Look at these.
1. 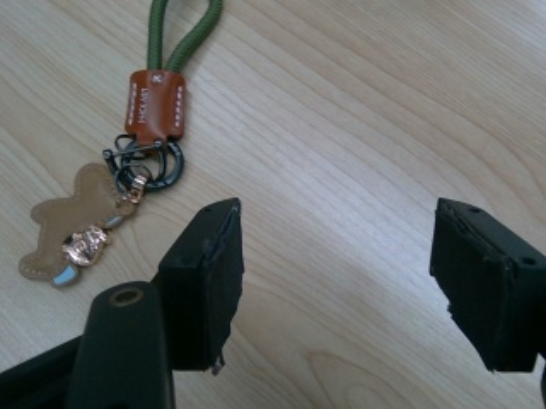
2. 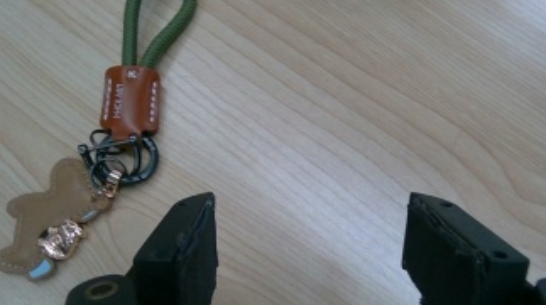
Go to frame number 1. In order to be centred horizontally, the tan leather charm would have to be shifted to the right.
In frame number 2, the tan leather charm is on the left.
